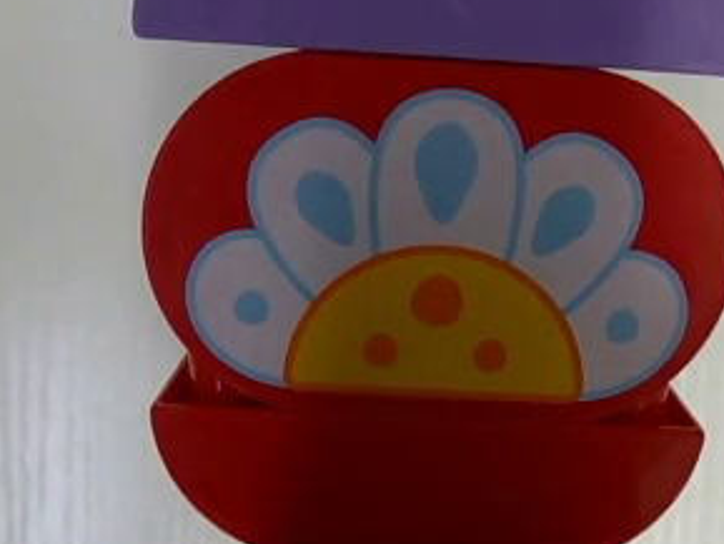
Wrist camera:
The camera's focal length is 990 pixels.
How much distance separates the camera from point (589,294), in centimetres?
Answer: 10.5 cm
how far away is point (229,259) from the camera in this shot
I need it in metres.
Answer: 0.107 m
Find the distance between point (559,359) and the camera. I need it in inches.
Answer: 4.2 in
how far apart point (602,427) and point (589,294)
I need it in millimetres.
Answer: 16 mm
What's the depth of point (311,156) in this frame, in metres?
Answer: 0.105 m
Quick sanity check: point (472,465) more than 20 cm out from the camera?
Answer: No
